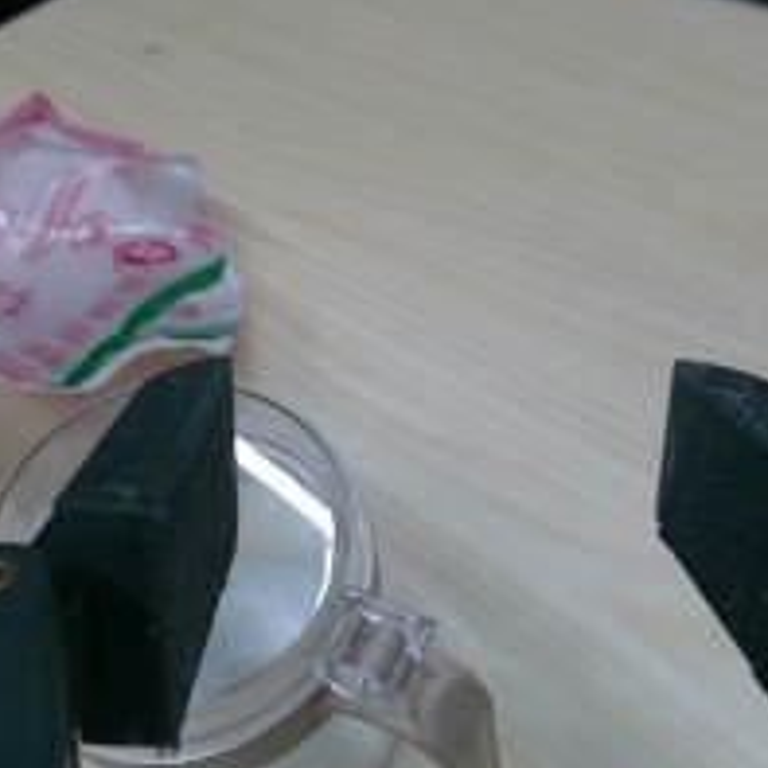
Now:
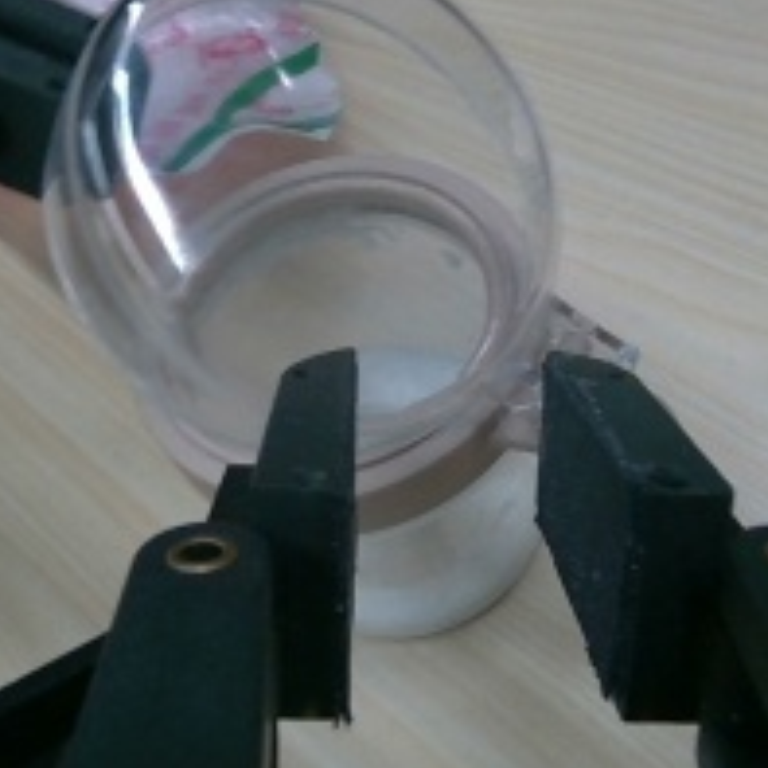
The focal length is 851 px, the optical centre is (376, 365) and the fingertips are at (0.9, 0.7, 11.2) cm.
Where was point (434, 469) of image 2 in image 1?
[269, 730]
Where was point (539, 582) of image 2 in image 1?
out of view
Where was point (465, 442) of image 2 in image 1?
[298, 709]
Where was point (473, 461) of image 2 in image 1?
[306, 724]
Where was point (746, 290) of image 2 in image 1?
[595, 514]
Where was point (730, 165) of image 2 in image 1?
[589, 391]
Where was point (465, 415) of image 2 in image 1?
[299, 689]
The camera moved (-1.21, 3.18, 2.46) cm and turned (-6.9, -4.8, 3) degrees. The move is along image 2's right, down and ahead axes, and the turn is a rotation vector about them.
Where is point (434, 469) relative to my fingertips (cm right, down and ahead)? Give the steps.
In image 1: (269, 730)
Lens distortion: small
With the camera's turn undone = (269, 730) rotated by (6.9, 4.8, -3) degrees = (360, 615)
Parallax in y = 615 − 469 = 146 px
Pixels from centre = 615 − 365 = 250 px
Depth = (focal length × move down − pixels from centre × move ahead) ÷ parallax = (851 × 3.18 − 250 × 2.46) ÷ 146 = (2706.18 − 615) ÷ 146 = 2091.18 ÷ 146 = 14.3 cm
Right of the camera = (x − centre x) × depth ÷ focal length = (434 − 376) × 14.3 ÷ 851 = 1.0 cm
Down from the camera = (y − centre y) × depth ÷ focal length = (469 − 365) × 14.3 ÷ 851 = 1.7 cm
From the fingertips = (right, down, depth) − fingertips = (1.0, 1.7, 14.3) − (0.9, 0.7, 11.2) = (0.1, 1.0, 3.1) cm
If I closed now, would that point be between the fingertips? no
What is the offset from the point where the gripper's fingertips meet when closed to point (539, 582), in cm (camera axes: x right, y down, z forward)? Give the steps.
In image 1: out of view, so can't triangulate
Depth ≈ 21.8 cm
Right of the camera = (x − centre x) × depth ÷ focal length = (539 − 376) × 21.8 ÷ 851 = 4.2 cm
Down from the camera = (y − centre y) × depth ÷ focal length = (582 − 365) × 21.8 ÷ 851 = 5.6 cm
From the fingertips = (right, down, depth) − fingertips = (4.2, 5.6, 21.8) − (0.9, 0.7, 11.2) = (3.3, 4.9, 10.6) cm
If I closed now, would that point be between the fingertips? no
